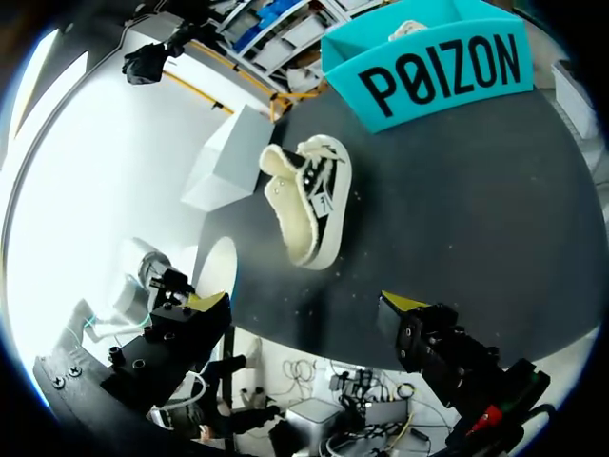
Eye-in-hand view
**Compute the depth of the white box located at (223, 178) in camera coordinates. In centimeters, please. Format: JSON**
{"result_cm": 50.8}

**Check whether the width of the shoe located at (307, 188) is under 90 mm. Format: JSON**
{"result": false}

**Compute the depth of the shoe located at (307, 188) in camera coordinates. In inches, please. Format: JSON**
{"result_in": 11.4}

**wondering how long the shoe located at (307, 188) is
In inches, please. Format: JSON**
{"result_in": 8.4}

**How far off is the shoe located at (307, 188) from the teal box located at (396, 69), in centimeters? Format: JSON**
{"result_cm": 23.6}

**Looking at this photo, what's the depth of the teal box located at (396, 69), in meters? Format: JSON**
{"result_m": 0.210}

